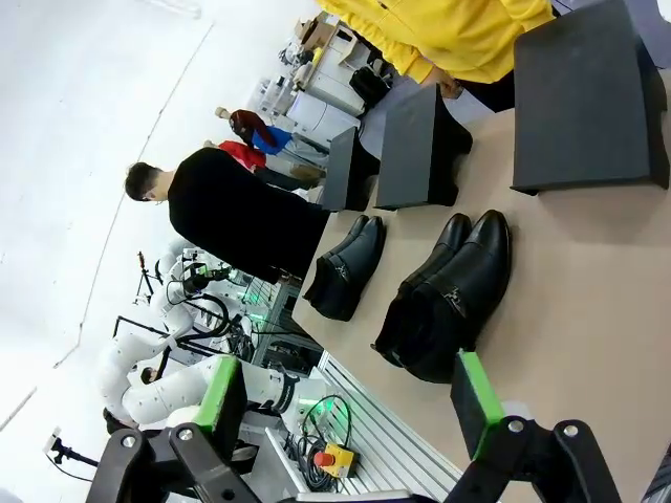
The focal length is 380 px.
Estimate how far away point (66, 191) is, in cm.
449.1
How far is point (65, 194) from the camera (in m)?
4.491
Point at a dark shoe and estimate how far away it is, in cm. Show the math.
Pixel: (343, 272)
Opposite edges: (322, 314), (368, 220)
Span in the image = √((368 − 322)² + (314 − 220)²) = 105 px
Real span ≈ 25.3 cm
Depth = focal length × real span / span in the image = 380 × 25.3 / 105 = 91.6 cm
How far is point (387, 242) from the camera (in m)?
0.881
